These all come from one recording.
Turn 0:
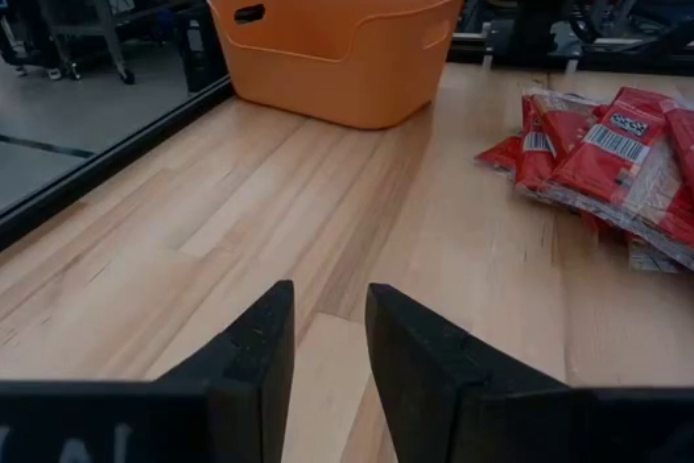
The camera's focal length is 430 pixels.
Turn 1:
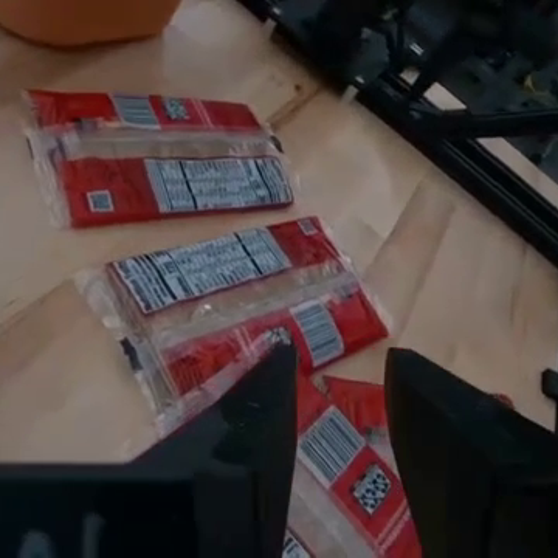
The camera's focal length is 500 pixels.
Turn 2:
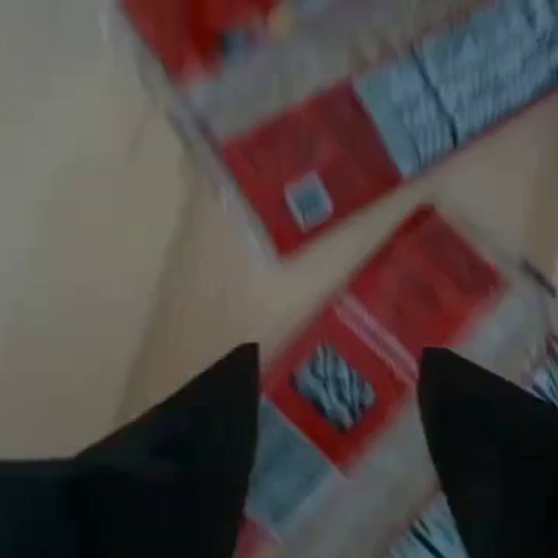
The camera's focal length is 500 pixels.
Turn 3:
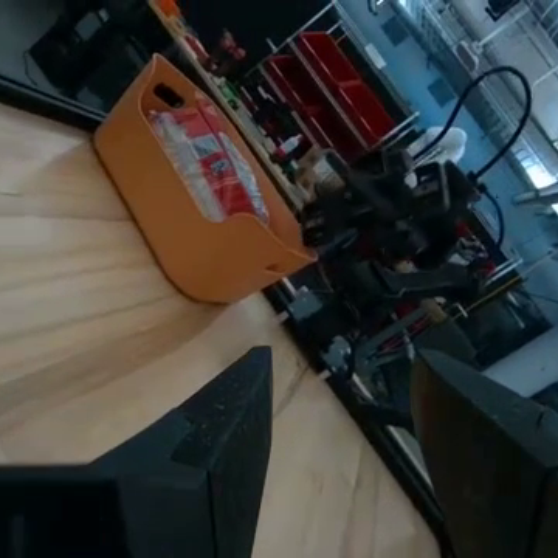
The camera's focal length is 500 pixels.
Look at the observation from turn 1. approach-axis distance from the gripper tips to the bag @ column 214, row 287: 181 mm
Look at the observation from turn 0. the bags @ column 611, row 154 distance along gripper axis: 200 mm
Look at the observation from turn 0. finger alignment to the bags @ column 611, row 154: 209 mm right / 4 mm up
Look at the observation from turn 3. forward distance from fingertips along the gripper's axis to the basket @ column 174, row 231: 411 mm
